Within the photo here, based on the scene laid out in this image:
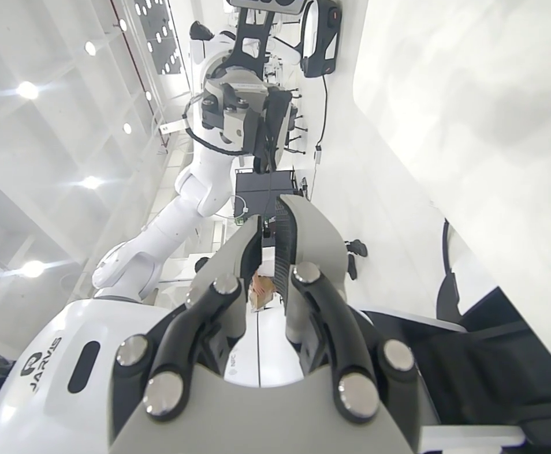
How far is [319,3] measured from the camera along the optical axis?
222.4cm

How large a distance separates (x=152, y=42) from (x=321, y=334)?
7.770m

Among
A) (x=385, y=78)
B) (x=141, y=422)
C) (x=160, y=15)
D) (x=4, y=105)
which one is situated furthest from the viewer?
(x=160, y=15)

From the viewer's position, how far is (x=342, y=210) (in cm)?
280.0

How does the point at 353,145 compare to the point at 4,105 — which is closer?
the point at 353,145

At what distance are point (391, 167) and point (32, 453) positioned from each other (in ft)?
6.327

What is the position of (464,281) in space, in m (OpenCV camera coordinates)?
(0.532, 0.151, 0.763)

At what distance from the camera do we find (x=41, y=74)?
4.083 m

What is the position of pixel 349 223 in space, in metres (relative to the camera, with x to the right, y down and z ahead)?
(0.733, -0.047, 2.627)

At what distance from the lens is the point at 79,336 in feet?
1.345

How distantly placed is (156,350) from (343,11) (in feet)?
10.071

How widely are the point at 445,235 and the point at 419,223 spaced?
0.216m

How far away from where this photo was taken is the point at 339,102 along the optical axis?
102.97 inches

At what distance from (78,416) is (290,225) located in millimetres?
443

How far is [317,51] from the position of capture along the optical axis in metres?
2.447

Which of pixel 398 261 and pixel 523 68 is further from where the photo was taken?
pixel 398 261

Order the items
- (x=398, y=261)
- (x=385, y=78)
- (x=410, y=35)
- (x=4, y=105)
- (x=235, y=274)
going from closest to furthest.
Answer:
(x=235, y=274) < (x=410, y=35) < (x=385, y=78) < (x=398, y=261) < (x=4, y=105)

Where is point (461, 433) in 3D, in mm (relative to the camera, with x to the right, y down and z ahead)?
(309, 342, 467)

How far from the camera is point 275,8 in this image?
20.6cm

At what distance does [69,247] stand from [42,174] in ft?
4.516

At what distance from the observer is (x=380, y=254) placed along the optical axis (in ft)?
6.527

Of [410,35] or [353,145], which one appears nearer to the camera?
[410,35]

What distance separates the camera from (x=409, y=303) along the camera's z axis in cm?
165.1
